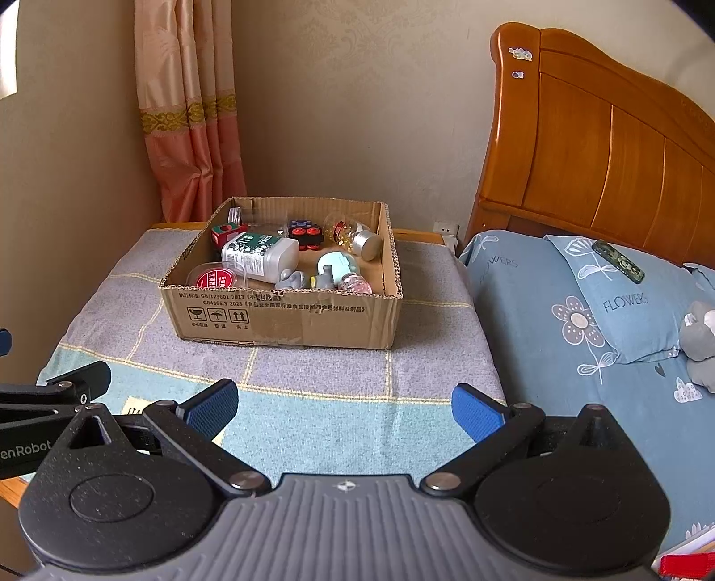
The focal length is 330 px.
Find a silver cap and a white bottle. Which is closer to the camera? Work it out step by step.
Silver cap: at (366, 242), depth ~ 45.1 cm
White bottle: at (264, 257), depth ~ 38.6 cm
Comparison: 38.6 < 45.1
Closer: white bottle
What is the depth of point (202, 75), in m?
0.590
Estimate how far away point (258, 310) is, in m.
0.329
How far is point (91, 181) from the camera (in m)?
0.538
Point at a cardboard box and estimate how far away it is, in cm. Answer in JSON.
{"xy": [262, 315], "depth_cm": 33.3}
